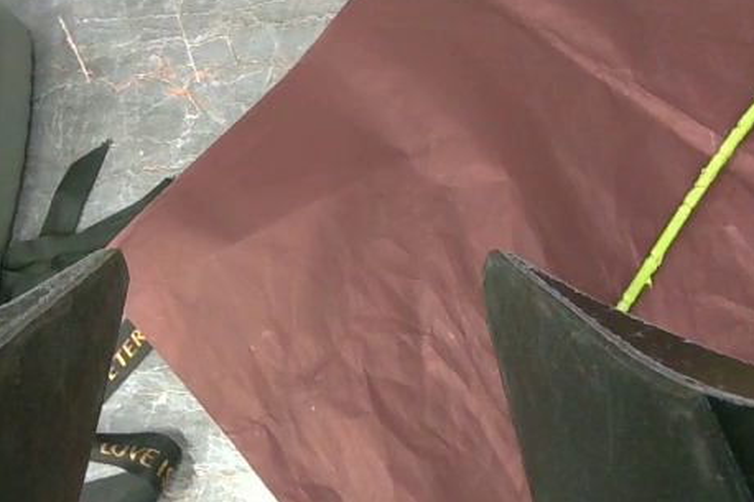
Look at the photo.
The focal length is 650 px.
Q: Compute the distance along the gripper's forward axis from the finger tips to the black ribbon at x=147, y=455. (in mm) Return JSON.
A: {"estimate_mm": 22}
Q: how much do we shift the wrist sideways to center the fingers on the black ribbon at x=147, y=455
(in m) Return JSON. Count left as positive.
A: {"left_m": 0.081}
